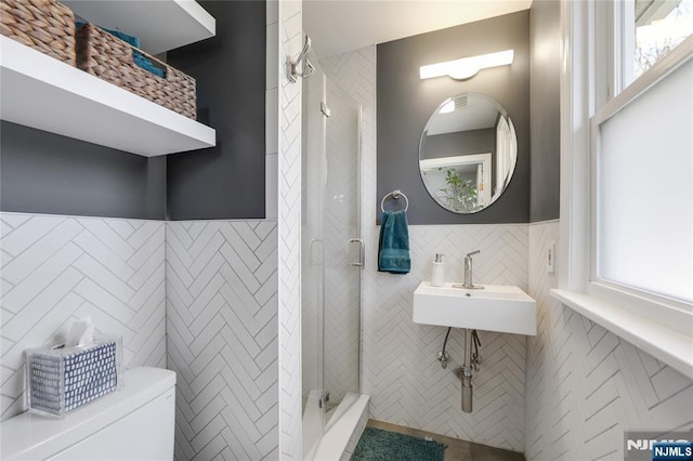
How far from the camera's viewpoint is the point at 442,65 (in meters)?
1.83

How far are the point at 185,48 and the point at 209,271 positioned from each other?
95cm

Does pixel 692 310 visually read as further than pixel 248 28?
No

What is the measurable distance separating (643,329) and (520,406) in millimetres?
1394

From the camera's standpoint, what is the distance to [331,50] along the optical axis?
205 centimetres

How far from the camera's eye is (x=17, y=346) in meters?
0.81

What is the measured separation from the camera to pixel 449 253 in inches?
71.8

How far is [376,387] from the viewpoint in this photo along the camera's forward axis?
1.97 m

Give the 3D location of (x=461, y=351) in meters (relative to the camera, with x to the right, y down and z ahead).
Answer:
(0.72, 0.76, 1.79)

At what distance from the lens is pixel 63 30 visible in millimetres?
704

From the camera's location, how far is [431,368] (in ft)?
6.05

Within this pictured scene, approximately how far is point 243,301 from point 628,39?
1.56 m

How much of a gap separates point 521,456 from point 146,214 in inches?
92.2

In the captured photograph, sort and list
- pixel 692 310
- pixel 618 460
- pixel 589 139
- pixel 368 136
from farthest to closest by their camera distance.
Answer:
pixel 368 136 → pixel 589 139 → pixel 618 460 → pixel 692 310

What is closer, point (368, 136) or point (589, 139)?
point (589, 139)

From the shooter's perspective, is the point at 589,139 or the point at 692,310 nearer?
the point at 692,310

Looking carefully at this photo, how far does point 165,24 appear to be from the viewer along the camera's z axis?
103 cm

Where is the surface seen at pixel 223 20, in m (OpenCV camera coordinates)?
(-0.49, -0.83, 1.13)

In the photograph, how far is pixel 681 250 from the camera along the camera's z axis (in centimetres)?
64

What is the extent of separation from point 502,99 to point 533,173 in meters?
0.52

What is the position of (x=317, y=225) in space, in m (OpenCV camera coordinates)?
(-0.15, -0.03, 1.53)

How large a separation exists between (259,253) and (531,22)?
2.00 m

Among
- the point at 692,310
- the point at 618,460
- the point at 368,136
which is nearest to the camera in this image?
the point at 692,310
